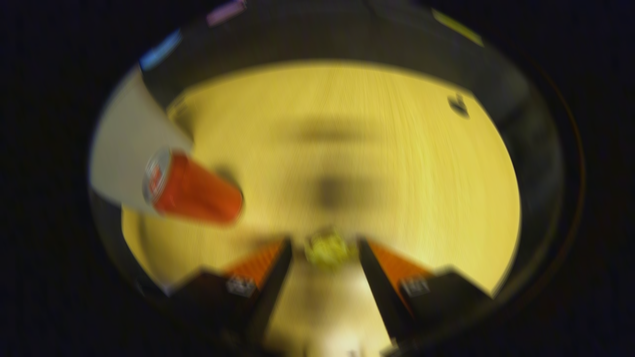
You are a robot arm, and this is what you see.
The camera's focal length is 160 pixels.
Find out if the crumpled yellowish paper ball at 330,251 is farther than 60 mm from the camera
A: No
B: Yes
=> B
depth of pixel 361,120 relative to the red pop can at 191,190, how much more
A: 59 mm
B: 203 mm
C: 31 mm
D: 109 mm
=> D
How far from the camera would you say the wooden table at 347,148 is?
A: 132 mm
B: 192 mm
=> B
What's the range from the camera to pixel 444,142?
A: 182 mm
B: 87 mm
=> A
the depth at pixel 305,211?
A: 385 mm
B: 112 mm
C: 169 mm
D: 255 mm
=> C
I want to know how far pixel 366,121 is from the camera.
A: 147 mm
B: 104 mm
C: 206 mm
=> C
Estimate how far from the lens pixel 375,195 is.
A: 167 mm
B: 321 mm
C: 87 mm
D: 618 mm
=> A
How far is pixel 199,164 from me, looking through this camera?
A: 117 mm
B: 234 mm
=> A
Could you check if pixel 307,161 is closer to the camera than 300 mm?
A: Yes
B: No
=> A
